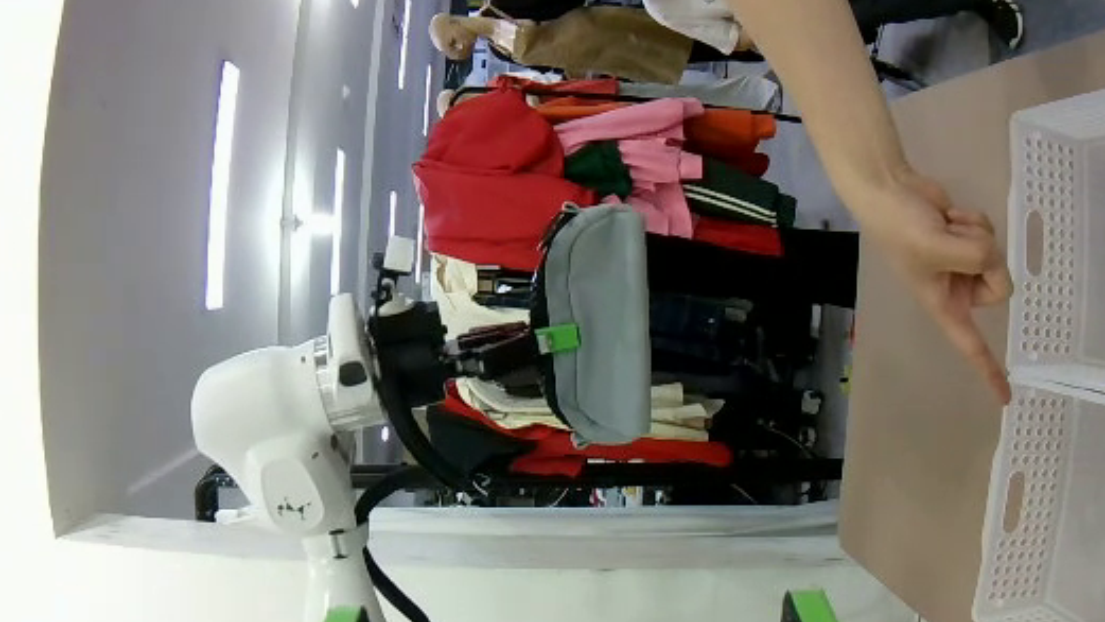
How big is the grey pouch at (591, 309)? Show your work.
True span ≈ 21.0 cm
Edge pixels: (588, 209), (596, 443)
Span in pixels = √((596 - 588)² + (443 - 209)²) = 234 px
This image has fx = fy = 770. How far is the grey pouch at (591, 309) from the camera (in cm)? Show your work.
Distance from the camera = focal length × true span / span in pixels = 770 × 21.0 / 234 = 69.1 cm
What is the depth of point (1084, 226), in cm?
52.3
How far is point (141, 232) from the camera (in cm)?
222.8
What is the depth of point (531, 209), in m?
1.761
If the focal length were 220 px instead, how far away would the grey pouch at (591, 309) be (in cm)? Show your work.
Distance from the camera = focal length × true span / span in pixels = 220 × 21.0 / 234 = 19.7 cm
